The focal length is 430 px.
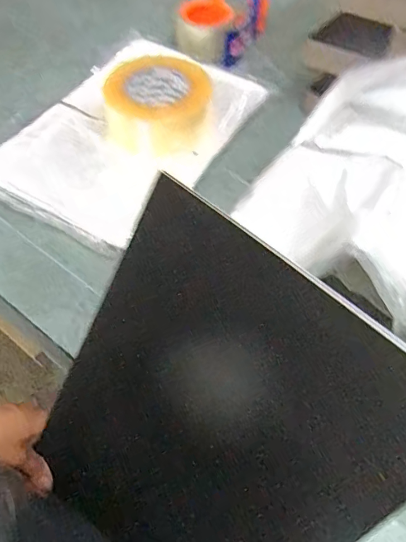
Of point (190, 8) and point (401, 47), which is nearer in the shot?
point (401, 47)

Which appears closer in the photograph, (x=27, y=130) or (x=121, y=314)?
(x=121, y=314)

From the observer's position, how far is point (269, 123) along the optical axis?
1.920 ft

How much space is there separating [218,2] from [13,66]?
1.100 feet

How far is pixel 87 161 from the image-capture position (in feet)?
1.69

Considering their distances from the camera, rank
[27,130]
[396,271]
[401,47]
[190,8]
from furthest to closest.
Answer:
[190,8], [27,130], [401,47], [396,271]

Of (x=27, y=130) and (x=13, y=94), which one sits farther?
(x=13, y=94)

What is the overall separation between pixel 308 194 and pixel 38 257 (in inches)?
11.64

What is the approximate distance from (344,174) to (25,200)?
34.7 cm

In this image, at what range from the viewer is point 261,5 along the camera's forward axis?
27.69 inches

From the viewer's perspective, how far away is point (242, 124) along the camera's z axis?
57.5 centimetres

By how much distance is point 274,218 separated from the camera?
0.41 m

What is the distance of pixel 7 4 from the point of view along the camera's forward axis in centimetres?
79.0

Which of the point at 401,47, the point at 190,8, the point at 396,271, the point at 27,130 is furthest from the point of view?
the point at 190,8

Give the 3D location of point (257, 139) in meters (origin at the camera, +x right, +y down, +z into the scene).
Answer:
(0.072, -0.171, 0.567)

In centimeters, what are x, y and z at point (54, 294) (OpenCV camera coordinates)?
(-15.7, 2.5, 44.7)

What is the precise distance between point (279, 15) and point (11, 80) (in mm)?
456

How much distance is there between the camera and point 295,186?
412 millimetres

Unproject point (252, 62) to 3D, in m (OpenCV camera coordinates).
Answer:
(0.084, -0.351, 0.734)

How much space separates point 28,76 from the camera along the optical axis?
2.213 feet

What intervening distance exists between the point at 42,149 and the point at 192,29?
316 millimetres

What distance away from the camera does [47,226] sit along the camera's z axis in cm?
47.5

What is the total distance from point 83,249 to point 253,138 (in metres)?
0.27
